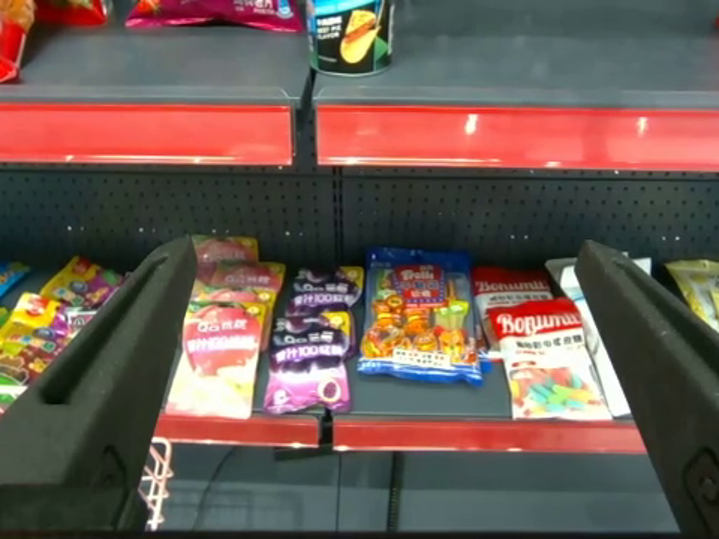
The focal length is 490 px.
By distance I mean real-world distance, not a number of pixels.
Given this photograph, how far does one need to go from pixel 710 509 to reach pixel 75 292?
0.85 m

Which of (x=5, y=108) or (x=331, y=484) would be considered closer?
(x=5, y=108)

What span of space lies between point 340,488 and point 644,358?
0.93 metres

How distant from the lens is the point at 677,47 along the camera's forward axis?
0.41 metres

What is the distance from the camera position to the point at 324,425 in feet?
2.00

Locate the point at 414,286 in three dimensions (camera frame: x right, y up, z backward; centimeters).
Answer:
(8.2, -2.7, -72.1)

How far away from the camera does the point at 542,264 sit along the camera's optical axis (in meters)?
0.82

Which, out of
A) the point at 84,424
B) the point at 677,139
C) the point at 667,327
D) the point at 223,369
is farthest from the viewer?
the point at 223,369

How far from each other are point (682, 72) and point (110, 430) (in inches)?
16.94

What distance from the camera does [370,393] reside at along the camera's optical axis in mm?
623

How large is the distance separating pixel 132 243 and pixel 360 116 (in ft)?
1.98

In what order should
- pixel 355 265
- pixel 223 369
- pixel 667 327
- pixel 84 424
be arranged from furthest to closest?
pixel 355 265
pixel 223 369
pixel 667 327
pixel 84 424

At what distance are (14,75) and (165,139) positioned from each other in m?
0.14

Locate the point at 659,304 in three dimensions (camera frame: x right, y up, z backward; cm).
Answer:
(6.2, -0.7, -10.0)

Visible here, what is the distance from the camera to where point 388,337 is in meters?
0.65

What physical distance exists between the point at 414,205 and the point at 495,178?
124 mm

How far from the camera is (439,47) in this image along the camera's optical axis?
409mm

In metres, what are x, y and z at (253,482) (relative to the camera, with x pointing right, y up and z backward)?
(-0.203, -0.414, -0.926)

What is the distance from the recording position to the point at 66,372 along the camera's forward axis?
7.9cm

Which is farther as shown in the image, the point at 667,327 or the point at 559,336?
the point at 559,336

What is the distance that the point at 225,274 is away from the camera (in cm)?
77.5

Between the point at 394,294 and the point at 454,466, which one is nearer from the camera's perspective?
the point at 394,294

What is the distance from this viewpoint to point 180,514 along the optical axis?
0.89 metres
